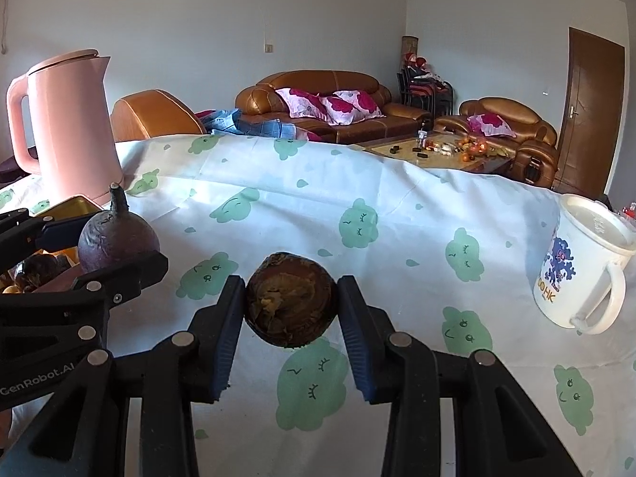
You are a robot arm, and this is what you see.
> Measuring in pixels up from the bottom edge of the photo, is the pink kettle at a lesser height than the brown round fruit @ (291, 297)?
no
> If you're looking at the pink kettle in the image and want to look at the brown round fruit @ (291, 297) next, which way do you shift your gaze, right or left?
right
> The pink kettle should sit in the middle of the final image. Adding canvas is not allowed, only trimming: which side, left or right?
right
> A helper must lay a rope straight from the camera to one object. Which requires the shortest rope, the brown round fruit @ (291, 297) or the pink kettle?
the brown round fruit
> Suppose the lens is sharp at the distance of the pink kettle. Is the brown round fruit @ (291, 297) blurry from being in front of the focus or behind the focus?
in front of the focus
